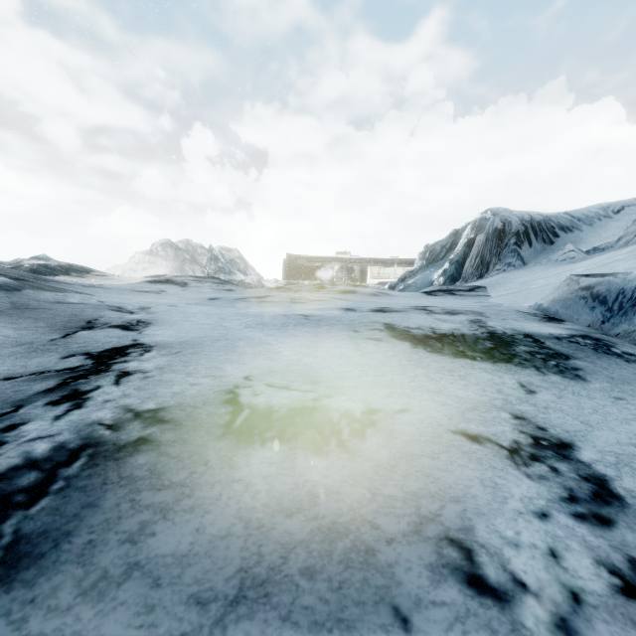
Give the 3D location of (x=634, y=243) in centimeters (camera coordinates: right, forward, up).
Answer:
(762, 766, 178)

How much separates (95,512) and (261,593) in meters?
0.41

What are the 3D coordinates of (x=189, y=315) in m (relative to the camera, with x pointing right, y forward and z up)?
(-1.23, 3.04, 0.02)

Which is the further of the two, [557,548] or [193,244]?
[193,244]

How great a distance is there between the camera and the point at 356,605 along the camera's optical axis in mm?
536

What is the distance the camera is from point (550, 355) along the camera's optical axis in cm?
208

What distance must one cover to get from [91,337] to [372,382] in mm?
1872

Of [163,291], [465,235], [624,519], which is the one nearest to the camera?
[624,519]

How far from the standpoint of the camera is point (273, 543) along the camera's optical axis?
2.13 feet

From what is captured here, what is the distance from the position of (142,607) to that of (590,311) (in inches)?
167

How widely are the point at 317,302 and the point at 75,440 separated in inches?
154

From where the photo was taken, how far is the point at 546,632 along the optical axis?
1.65ft

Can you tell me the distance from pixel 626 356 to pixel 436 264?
47.2ft

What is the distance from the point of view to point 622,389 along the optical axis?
1.69 meters

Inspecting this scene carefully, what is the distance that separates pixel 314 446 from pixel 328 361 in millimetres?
764

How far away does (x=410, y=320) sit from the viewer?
270 cm

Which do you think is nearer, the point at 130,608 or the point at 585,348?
the point at 130,608

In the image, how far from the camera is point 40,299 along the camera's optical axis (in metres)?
2.96

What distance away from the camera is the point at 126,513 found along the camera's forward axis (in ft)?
2.29

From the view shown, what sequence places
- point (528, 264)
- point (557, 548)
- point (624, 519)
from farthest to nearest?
point (528, 264) > point (624, 519) > point (557, 548)

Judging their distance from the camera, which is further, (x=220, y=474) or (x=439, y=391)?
(x=439, y=391)

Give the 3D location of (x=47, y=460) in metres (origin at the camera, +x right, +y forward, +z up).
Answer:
(-0.69, 0.81, -0.36)

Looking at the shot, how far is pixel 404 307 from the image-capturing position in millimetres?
3449
